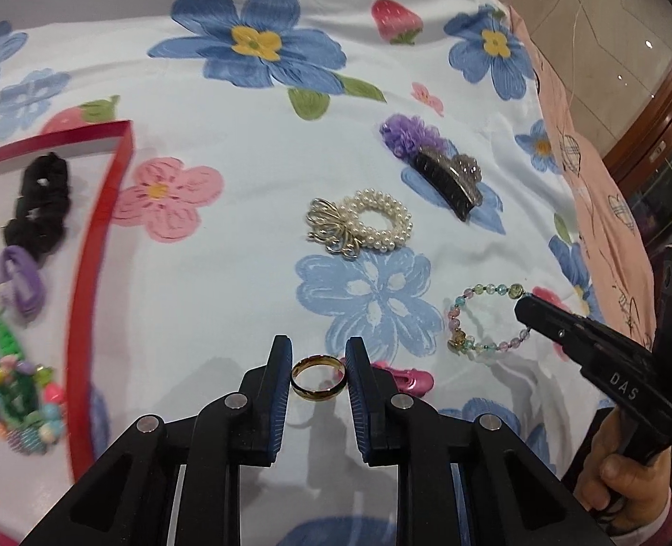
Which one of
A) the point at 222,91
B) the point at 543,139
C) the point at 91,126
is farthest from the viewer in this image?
the point at 543,139

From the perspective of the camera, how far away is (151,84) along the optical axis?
0.209 m

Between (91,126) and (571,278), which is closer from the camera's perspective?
(91,126)

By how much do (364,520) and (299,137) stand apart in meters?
0.290

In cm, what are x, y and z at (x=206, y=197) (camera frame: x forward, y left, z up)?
(18.4, 8.8, 5.2)

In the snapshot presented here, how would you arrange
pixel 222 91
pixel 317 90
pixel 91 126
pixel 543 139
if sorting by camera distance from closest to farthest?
pixel 91 126 < pixel 222 91 < pixel 317 90 < pixel 543 139

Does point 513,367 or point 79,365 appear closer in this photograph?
point 79,365

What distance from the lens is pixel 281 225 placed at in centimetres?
19.5

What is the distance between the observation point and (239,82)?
258mm

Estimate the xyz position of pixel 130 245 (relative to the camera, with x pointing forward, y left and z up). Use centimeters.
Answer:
(14.8, 12.4, 1.7)

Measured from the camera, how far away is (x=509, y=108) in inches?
19.21

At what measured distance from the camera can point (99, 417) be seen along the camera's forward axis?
0.095 meters

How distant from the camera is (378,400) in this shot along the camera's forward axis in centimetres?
8.2

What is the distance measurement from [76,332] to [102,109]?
215mm

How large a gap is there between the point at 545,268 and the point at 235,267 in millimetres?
380

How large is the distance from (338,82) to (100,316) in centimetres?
38.7

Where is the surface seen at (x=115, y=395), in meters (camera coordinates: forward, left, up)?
(0.105, 0.106, -0.061)

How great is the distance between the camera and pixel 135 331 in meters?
0.126

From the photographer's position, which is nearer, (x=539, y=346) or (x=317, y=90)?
(x=539, y=346)

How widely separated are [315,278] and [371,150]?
17.5cm

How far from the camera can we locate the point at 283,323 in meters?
0.162

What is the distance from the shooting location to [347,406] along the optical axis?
14.8cm

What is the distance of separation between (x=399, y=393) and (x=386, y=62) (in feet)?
1.768
